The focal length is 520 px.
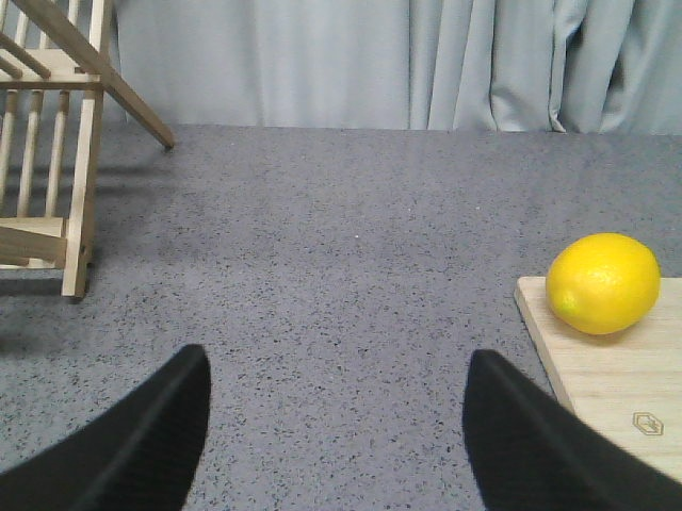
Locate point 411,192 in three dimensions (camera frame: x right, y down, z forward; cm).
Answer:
(7.6, -4.5, 56.7)

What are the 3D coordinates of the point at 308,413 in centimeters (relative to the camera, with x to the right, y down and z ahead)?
(-2.1, 11.6, 33.9)

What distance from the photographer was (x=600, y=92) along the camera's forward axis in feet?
2.163

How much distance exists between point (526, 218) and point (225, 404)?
1.130 feet

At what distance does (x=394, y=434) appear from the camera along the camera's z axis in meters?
0.328

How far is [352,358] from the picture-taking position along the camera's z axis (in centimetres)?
37.7

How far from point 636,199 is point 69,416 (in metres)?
0.558

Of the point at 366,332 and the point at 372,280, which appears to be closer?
the point at 366,332

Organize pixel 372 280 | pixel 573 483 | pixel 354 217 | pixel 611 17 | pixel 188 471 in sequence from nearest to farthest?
pixel 573 483 < pixel 188 471 < pixel 372 280 < pixel 354 217 < pixel 611 17

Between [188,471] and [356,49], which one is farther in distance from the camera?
[356,49]

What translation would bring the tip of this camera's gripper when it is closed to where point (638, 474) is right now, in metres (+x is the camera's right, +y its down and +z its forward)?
(0.040, -0.001, -0.045)

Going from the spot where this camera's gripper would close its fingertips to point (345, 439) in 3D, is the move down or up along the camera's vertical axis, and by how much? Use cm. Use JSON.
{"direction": "down", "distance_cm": 9.3}

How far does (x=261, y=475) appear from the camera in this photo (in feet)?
1.002

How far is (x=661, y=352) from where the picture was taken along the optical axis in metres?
0.363

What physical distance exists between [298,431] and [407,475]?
0.231 ft

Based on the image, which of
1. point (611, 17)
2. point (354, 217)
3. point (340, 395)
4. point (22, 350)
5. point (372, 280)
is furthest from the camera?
point (611, 17)

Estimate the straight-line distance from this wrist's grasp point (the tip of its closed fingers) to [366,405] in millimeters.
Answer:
243

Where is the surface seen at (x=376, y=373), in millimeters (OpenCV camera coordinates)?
(24, 97, 366)

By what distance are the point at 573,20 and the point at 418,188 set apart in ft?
0.854

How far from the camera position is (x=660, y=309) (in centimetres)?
39.9

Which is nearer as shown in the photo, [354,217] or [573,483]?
[573,483]

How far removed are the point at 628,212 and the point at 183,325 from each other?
0.446 meters

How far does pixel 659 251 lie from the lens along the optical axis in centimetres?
48.9

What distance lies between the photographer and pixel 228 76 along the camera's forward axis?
2.170 ft

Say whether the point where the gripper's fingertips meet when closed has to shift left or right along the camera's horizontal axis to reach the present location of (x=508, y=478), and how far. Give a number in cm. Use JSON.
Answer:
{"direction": "right", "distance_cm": 2.9}

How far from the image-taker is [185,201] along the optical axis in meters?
0.544

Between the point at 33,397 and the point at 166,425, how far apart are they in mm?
321
